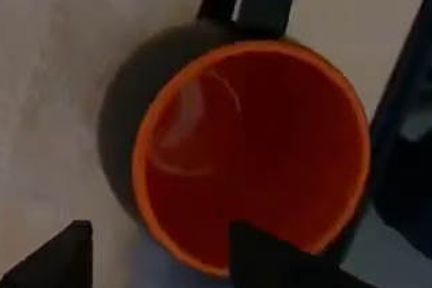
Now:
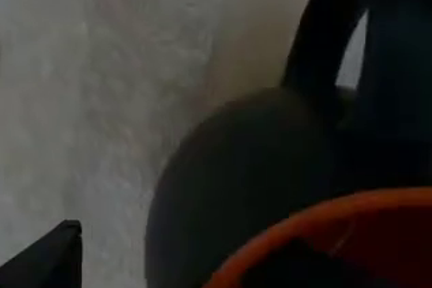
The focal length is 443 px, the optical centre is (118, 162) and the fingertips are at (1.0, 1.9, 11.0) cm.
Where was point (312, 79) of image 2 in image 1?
[218, 12]
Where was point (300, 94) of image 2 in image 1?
[210, 18]
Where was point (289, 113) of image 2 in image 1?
[203, 25]
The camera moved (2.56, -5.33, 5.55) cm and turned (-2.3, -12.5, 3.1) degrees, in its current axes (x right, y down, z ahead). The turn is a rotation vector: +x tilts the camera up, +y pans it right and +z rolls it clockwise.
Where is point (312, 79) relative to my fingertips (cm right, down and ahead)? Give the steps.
In image 1: (218, 12)
Lens distortion: small
Corrected for the turn = (218, 12) rotated by (2.3, 12.5, -3.1) degrees = (319, -29)
Shift in y = -29 - 79 = -108 px
Pixels from centre = -29 - 162 = -191 px
Depth = (focal length × move down - pixels from centre × move ahead) / shift = (443 × (-5.33) - (-191) × 5.55) / (-108) = (-2361.19 - (-1060.05)) / (-108) = -1301.14 / (-108) = 12.0 cm
Right of the camera = (x - centre x) × depth / focal length = (312 - 118) × 12.0 / 443 = 5.3 cm
Down from the camera = (y - centre y) × depth / focal length = (79 - 162) × 12.0 / 443 = -2.2 cm
From the fingertips = (right, down, depth) - fingertips = (5.3, -2.2, 12.0) - (1.0, 1.9, 11.0) = (4.3, -4.1, 1.0) cm
Between the fingers? no
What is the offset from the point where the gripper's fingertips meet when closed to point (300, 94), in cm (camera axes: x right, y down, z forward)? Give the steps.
In image 1: (210, 18)
Lens distortion: small
Corrected for the turn = (210, 18) rotated by (2.3, 12.5, -3.1) degrees = (310, -21)
Shift in y = -21 - 94 = -115 px
Pixels from centre = -21 - 162 = -183 px
Depth = (focal length × move down - pixels from centre × move ahead) / shift = (443 × (-5.33) - (-183) × 5.55) / (-115) = (-2361.19 - (-1015.65)) / (-115) = -1345.54 / (-115) = 11.7 cm
Right of the camera = (x - centre x) × depth / focal length = (300 - 118) × 11.7 / 443 = 4.8 cm
Down from the camera = (y - centre y) × depth / focal length = (94 - 162) × 11.7 / 443 = -1.8 cm
From the fingertips = (right, down, depth) - fingertips = (4.8, -1.8, 11.7) - (1.0, 1.9, 11.0) = (3.8, -3.7, 0.7) cm
Between the fingers? no
